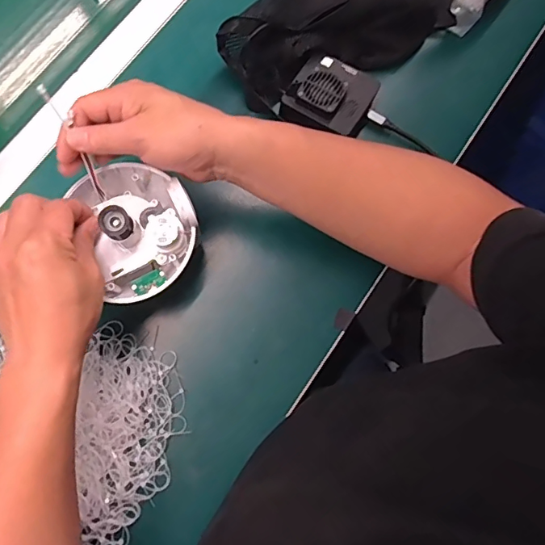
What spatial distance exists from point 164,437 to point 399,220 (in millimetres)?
271

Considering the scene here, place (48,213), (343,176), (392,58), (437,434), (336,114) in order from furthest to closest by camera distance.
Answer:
(392,58)
(336,114)
(343,176)
(48,213)
(437,434)

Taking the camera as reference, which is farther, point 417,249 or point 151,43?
point 151,43

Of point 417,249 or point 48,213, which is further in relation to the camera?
point 417,249

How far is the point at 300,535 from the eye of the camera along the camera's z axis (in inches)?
12.30

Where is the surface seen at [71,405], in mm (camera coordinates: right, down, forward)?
(-136, 89, 318)

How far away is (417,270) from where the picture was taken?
0.417 meters

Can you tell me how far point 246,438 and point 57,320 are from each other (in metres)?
0.207

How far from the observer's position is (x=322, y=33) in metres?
0.456

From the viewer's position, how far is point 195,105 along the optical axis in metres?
0.339

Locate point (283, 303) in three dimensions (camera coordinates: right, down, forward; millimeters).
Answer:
(9, 28, 462)

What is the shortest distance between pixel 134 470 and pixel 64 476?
0.112m

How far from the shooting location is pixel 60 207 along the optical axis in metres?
0.333

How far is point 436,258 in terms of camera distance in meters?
0.404

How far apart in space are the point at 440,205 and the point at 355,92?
0.156 m

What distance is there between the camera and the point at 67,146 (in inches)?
13.46

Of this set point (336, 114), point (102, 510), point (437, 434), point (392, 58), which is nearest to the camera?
point (437, 434)

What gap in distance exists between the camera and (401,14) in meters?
0.479

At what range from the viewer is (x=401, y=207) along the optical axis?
0.380 metres

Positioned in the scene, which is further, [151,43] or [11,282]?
[151,43]

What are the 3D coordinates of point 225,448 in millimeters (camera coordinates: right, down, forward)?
(-43, 153, 436)

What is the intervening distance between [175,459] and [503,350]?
0.275 meters

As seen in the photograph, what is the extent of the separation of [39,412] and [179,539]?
190mm
